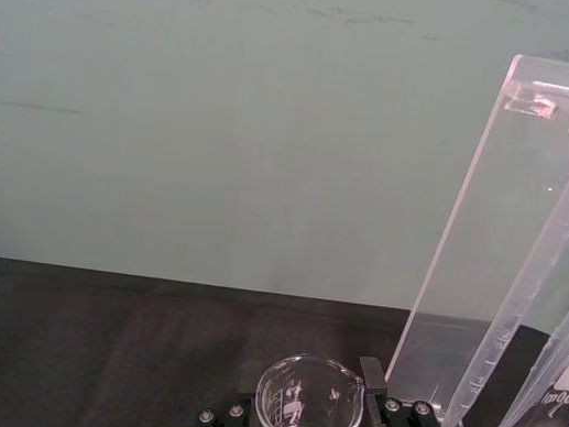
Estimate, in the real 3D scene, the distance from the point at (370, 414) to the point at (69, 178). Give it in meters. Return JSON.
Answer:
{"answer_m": 0.657}
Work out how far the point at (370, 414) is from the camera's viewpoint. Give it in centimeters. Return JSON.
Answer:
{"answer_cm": 13.4}
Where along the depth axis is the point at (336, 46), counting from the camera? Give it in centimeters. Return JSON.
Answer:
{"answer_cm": 55.9}
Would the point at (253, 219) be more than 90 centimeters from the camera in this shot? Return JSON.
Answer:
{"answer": false}
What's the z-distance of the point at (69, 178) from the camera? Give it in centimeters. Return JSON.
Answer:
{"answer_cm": 67.2}
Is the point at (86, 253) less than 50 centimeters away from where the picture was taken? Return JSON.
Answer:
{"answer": false}
